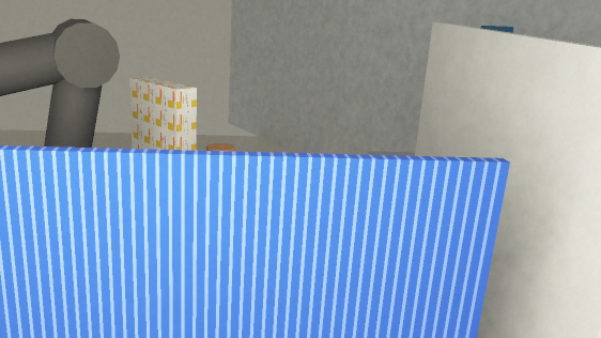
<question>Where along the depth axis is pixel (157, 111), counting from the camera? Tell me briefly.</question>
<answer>Close to 4.4 ft.</answer>
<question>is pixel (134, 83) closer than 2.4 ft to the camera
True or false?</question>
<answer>false</answer>
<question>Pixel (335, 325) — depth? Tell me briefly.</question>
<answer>2.7 ft.</answer>
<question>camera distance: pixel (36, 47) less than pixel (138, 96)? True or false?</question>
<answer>true</answer>
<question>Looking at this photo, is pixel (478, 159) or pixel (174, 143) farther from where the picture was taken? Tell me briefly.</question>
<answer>The farther one is pixel (174, 143).</answer>
